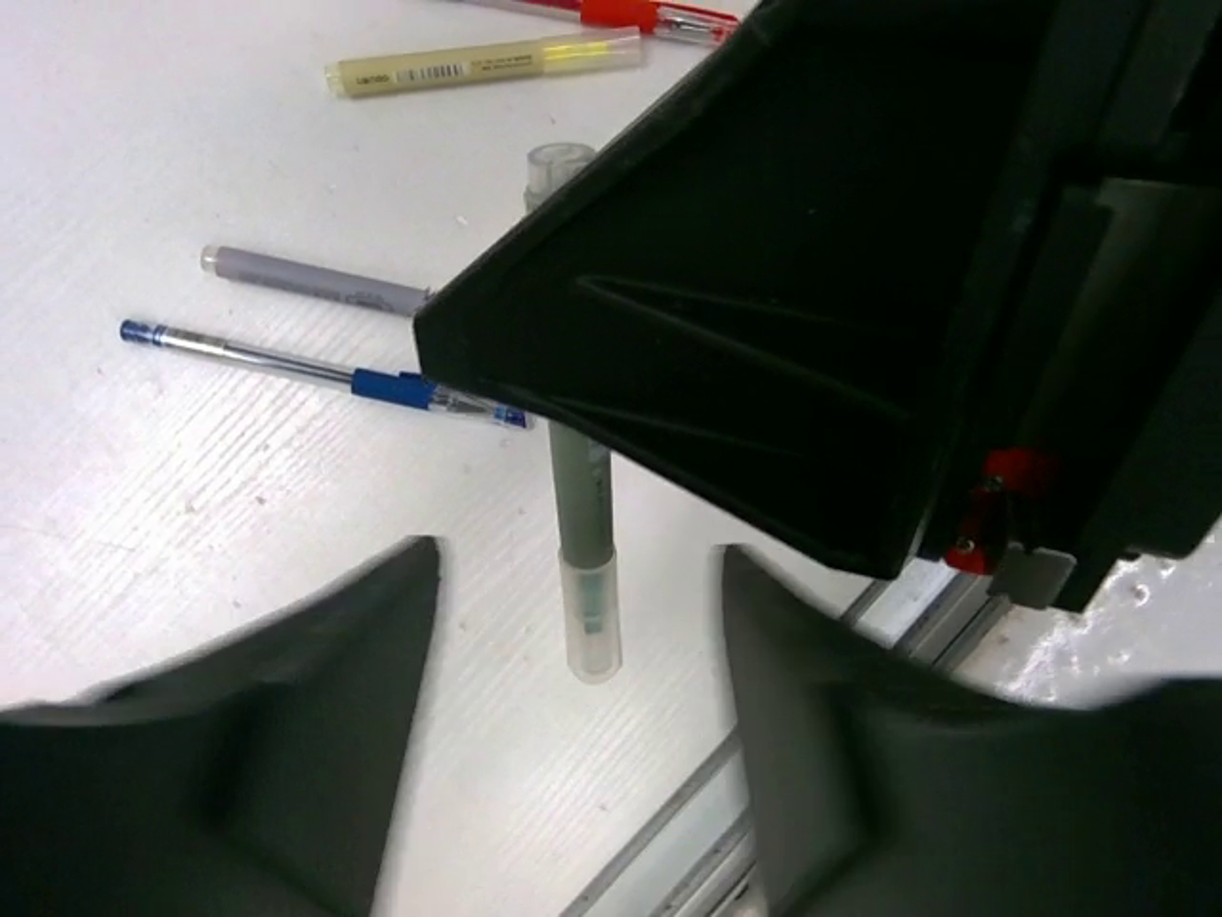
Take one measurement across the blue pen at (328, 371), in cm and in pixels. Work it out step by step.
Physical size ≈ 14.8 cm
Edges: (120, 325), (527, 416)
Apparent size = √((527 − 120)² + (416 − 325)²) = 417 px
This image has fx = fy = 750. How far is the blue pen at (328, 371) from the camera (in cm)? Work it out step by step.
Depth = focal length × physical size / apparent size = 750 × 14.8 / 417 = 26.6 cm
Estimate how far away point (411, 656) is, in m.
0.135
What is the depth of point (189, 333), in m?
0.266
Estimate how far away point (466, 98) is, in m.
0.282
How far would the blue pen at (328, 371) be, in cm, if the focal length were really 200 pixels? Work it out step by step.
Depth = focal length × physical size / apparent size = 200 × 14.8 / 417 = 7.1 cm
